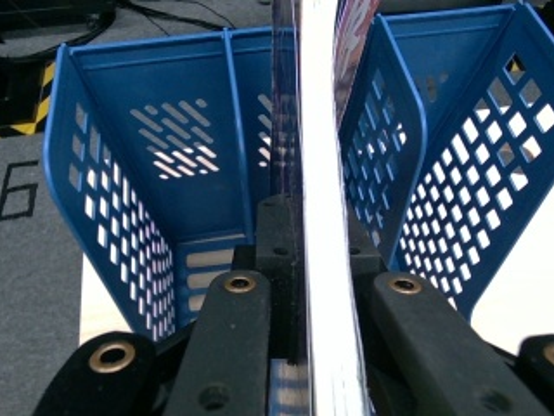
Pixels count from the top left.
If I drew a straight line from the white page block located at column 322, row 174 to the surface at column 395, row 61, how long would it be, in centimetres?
Roughly 14.2 cm in a straight line.
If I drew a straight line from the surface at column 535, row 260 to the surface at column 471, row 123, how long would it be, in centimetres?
Roughly 25.8 cm in a straight line.
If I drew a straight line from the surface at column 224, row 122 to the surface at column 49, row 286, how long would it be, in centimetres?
Roughly 98.2 cm in a straight line.
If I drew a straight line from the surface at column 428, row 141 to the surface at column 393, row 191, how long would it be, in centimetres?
Roughly 12.8 cm in a straight line.
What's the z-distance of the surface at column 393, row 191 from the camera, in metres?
The surface at column 393, row 191 sits about 0.212 m away.
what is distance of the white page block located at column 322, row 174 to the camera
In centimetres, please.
Around 7.4 cm.
